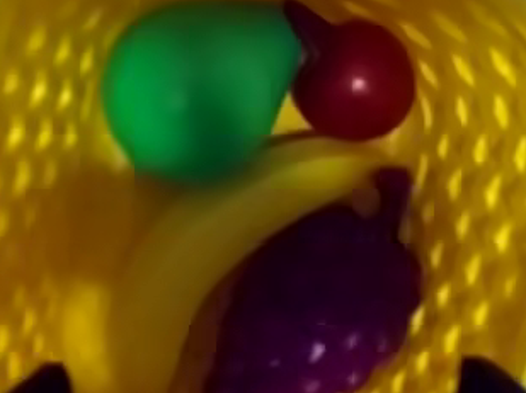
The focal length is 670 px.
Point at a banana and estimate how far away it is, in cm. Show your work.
Position in the image: (217, 223)
Opposite edges: (118, 379), (312, 138)
Size in pixels = √((312 − 118)² + (379 − 138)²) = 309 px
Actual size ≈ 11.9 cm
Depth = focal length × actual size ÷ size in pixels = 670 × 11.9 ÷ 309 = 25.8 cm
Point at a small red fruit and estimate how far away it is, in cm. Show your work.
Position in the image: (356, 89)
Opposite edges: (347, 22), (359, 140)
Size in pixels = √((359 − 347)² + (140 − 22)²) = 119 px
Actual size ≈ 4.4 cm
Depth = focal length × actual size ÷ size in pixels = 670 × 4.4 ÷ 119 = 24.8 cm
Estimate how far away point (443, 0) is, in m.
0.192
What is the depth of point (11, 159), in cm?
17.9
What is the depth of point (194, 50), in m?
0.200
